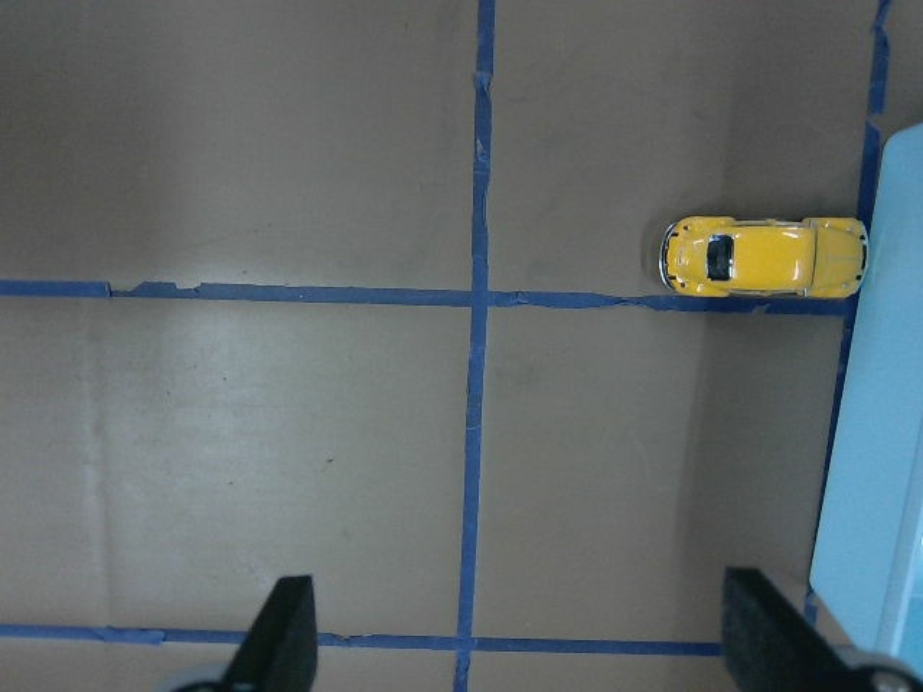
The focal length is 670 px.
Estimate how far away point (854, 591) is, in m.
0.398
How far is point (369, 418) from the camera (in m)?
0.435
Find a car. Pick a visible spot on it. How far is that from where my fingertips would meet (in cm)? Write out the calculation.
Where the fingertips would meet: pixel (515, 591), depth ≈ 16.0 cm
Car: pixel (713, 255), depth ≈ 39.0 cm
Forward = object depth − fingertip depth = 39.0 − 16.0 = 23.0 cm
Right of the fingertips ≈ 13.1 cm
Down from the fingertips ≈ -11.0 cm
Straight-line distance = √(forward² + right² + down²) = √(23.0² + 13.1² + (-11.0)²) = 28.7 cm
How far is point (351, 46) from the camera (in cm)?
39.4
